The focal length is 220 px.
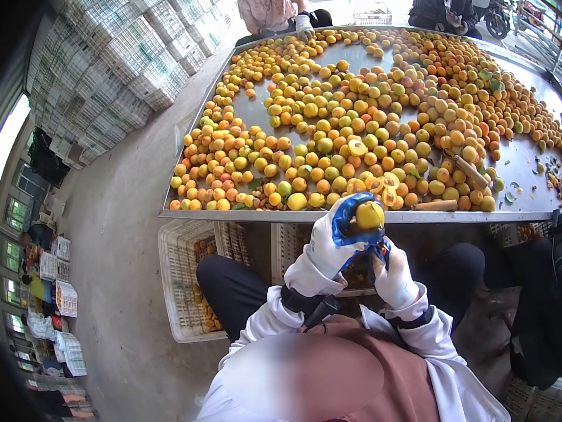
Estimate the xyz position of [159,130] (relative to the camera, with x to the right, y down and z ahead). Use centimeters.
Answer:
(-116.9, -74.2, 170.5)

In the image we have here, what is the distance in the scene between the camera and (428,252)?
2.242 ft

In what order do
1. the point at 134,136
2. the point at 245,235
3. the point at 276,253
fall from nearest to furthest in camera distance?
1. the point at 276,253
2. the point at 245,235
3. the point at 134,136

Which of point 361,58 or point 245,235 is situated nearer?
point 361,58

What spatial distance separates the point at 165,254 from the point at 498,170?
132.1cm

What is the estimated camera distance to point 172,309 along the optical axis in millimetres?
763

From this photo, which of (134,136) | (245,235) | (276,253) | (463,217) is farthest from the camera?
(134,136)

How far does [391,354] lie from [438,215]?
313 mm

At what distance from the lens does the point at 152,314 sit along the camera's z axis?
1070mm

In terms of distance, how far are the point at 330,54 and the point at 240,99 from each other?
47.0 cm

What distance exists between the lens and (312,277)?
11.98 inches

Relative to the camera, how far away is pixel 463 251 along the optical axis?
320 mm

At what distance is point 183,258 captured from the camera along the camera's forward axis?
0.979 meters

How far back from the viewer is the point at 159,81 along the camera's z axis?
5.147 feet

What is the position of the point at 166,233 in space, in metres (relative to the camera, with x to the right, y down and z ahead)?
(-0.548, 0.106, 0.915)

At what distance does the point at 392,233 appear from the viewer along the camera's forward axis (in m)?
0.835

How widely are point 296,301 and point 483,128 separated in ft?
2.257

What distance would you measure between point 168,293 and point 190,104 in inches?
59.31

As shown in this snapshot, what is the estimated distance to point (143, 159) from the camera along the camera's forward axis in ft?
5.372

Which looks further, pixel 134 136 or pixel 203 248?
pixel 134 136

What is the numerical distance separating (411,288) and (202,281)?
46.1 centimetres

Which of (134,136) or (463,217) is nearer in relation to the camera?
(463,217)

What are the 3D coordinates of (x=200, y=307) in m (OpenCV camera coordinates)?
(-0.402, 0.467, 0.928)
